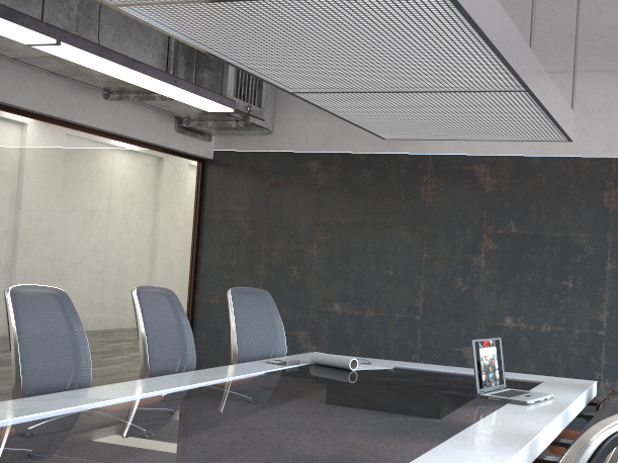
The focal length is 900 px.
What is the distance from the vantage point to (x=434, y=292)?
8883 mm

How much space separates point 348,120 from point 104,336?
3897mm

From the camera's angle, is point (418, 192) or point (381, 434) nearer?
point (381, 434)

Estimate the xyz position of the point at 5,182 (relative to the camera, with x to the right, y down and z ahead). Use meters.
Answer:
(-2.40, -0.39, 7.33)

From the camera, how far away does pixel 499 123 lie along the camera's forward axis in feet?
18.5

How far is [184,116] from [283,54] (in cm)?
459

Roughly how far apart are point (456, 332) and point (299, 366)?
3.85 meters

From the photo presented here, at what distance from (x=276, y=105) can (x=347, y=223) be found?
154cm

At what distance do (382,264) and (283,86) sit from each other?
4.43m

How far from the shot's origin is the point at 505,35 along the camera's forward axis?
3.85m

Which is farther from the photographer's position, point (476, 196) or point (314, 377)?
point (476, 196)

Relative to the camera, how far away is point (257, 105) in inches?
321

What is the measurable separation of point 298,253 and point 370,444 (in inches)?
257

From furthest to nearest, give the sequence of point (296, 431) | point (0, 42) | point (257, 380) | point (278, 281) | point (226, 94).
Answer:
point (278, 281), point (226, 94), point (0, 42), point (257, 380), point (296, 431)

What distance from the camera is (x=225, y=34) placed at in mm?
3943

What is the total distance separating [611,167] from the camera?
8.27 m

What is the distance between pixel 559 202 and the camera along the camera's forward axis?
8442 mm

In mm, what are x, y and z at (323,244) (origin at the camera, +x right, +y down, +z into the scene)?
(152, 133, 9404)

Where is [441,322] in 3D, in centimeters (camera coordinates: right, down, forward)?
(132, 91, 884)

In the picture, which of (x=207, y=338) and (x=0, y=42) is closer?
(x=0, y=42)

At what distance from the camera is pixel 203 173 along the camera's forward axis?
10.0 m

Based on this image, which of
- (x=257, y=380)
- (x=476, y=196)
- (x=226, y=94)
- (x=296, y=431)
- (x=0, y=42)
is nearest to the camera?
(x=296, y=431)

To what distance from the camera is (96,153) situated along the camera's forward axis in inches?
329
